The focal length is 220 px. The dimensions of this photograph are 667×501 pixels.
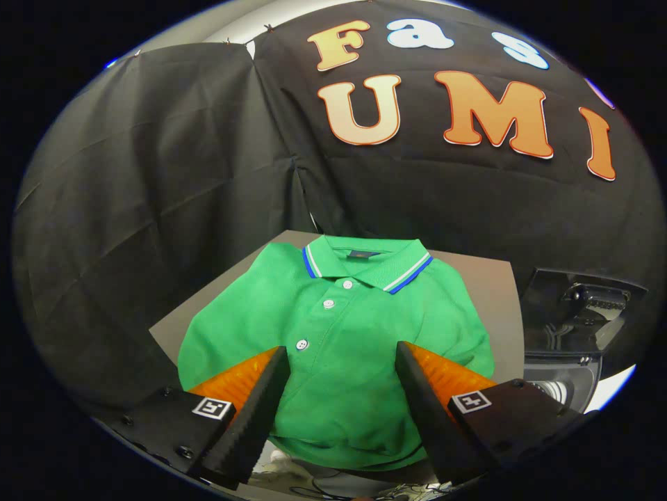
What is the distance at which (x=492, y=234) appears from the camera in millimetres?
653

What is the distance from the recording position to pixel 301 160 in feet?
2.626

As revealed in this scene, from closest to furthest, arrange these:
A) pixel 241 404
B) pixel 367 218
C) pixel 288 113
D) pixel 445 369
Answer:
pixel 241 404 → pixel 445 369 → pixel 288 113 → pixel 367 218

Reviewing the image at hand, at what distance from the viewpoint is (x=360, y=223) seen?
3.035 feet

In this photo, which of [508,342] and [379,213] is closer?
[508,342]

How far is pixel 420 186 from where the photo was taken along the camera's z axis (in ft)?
2.323

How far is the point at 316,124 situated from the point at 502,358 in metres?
0.913

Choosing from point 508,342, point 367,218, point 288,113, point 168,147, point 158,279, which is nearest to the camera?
point 508,342

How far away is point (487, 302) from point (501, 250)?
2.073ft

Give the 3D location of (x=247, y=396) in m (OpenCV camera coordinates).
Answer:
(-0.041, 0.078, 0.077)

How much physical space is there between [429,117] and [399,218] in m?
0.450

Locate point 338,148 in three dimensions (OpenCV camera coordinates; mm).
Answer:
(14, -444, 770)

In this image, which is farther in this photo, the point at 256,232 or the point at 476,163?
the point at 256,232

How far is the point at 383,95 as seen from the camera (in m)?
0.548

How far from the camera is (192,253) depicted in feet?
2.017

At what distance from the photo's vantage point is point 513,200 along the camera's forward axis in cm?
54.4

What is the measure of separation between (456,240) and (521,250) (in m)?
0.275

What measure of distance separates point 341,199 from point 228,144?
0.516m

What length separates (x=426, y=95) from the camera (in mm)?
490

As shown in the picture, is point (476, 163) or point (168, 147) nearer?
point (168, 147)

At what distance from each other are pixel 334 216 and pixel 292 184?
0.237 meters

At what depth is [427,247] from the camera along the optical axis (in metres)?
0.832

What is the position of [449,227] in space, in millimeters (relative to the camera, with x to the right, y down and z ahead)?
(424, -99, 736)
